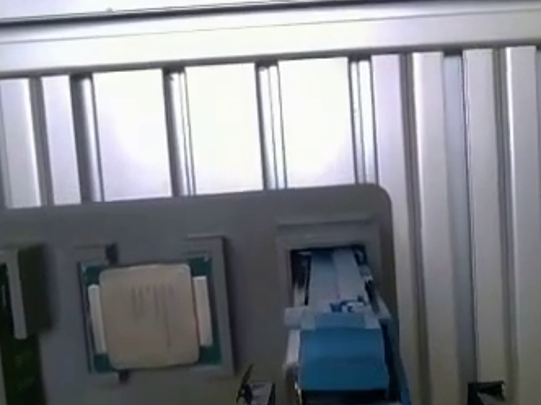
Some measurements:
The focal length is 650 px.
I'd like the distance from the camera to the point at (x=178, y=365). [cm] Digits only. 26.6
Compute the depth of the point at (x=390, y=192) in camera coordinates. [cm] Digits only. 27.5
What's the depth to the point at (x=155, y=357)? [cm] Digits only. 26.4
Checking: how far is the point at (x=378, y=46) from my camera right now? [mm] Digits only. 272
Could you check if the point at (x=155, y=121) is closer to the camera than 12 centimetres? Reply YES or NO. NO
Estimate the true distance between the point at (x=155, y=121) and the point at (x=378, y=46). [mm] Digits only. 100
